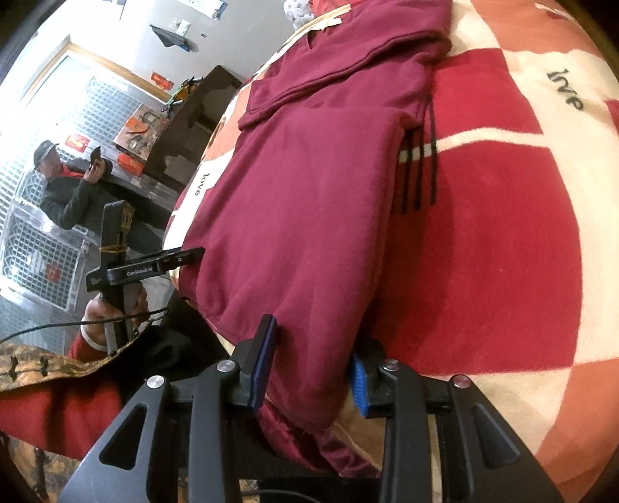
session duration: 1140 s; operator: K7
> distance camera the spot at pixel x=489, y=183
9.5 cm
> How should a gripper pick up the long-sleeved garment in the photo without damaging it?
Pinch a thick fold of the fabric gently and lift slowly so that it doesn't stretch or snag.
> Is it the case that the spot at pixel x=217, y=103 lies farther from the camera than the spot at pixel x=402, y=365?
Yep
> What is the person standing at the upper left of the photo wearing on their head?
The person is wearing a cap.
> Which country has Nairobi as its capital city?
Nairobi is the capital of Kenya.
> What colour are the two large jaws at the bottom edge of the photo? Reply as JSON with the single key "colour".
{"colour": "black"}
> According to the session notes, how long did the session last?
1140 s
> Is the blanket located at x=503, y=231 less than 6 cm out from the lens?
Nope
